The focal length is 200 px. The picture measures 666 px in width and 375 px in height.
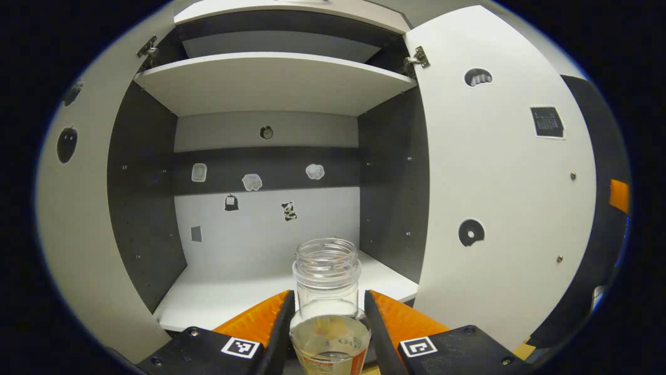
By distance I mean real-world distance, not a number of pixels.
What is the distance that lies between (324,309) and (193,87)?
42.0 cm

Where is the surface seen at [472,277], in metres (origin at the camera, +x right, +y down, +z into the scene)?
(0.190, 0.132, 0.196)

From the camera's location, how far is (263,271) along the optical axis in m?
0.403

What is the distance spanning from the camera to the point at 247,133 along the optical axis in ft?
1.406

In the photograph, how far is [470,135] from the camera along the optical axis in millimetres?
214

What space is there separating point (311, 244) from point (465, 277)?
0.237m

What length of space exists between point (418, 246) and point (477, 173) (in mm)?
181

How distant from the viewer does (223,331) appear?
63mm

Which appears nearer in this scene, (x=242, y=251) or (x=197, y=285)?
(x=197, y=285)

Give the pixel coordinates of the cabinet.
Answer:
(143, 182)

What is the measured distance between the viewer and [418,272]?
30.9 centimetres

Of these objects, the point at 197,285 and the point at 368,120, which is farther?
the point at 368,120

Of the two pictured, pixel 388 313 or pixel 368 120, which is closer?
pixel 388 313

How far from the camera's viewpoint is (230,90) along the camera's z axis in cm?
31.1

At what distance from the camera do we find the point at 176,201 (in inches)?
14.78

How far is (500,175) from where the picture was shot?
177 millimetres

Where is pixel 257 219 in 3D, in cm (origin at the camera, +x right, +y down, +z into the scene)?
(-18.0, 8.5, 44.8)

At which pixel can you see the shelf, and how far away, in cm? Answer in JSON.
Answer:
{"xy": [274, 79], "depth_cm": 29.9}

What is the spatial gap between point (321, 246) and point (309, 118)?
433mm
